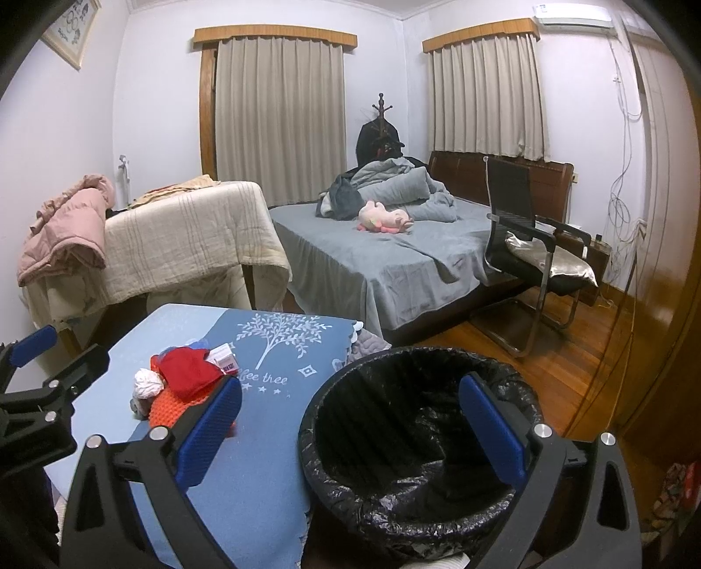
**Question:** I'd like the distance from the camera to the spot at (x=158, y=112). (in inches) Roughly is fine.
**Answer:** It's about 64 inches away.

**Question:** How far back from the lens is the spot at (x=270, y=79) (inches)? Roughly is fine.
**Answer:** Estimated at 80 inches.

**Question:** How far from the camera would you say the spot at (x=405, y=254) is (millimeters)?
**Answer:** The camera is 1113 millimeters from the spot at (x=405, y=254).

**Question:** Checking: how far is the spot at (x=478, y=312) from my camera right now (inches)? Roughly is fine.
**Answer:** 59 inches or so.

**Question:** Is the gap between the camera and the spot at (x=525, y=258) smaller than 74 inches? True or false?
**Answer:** True.

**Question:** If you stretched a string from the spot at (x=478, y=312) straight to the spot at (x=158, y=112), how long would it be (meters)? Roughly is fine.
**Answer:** I get 3.25 meters.

